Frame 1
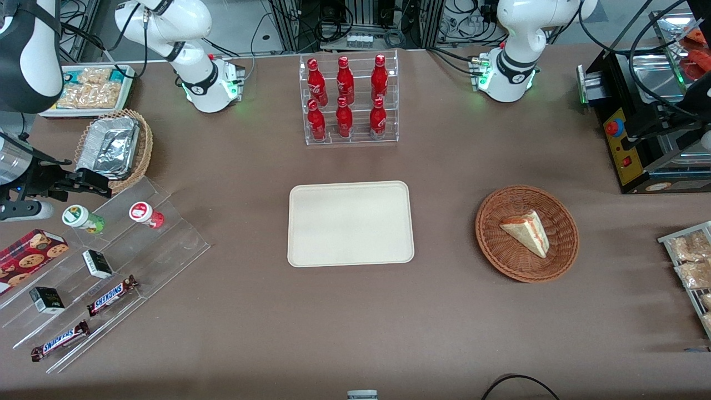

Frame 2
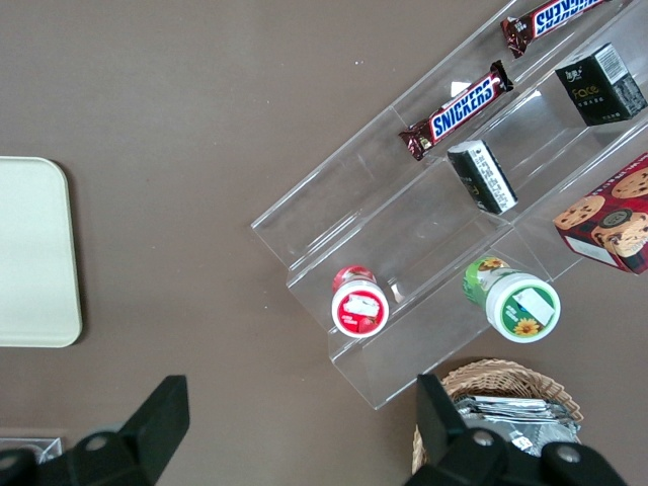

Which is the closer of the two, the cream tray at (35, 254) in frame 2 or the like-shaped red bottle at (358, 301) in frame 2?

the like-shaped red bottle

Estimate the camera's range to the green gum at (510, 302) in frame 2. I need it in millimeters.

312 mm

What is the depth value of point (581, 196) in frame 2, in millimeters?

378 mm

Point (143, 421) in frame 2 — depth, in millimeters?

107 mm

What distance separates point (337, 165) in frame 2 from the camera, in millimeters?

517 mm

